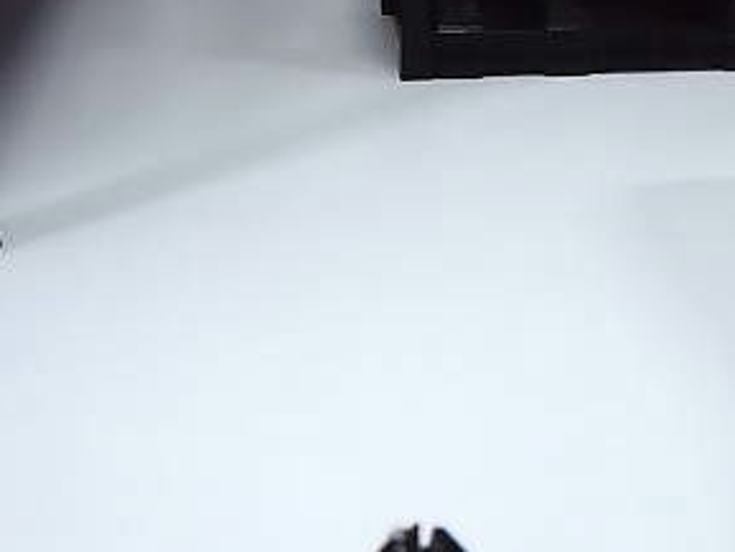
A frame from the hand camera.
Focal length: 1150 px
depth reading for pixel (372, 400) - 13.3 in
camera distance difference pixel (59, 118) vs pixel (237, 390) - 7.1 in
pixel (39, 184) distance to camera - 18.3 in
estimated depth of pixel (375, 199) - 17.8 in
depth order pixel (31, 548) vs pixel (179, 123) - farther - pixel (179, 123)
Euclidean distance pixel (372, 400) to pixel (375, 199) - 5.3 in
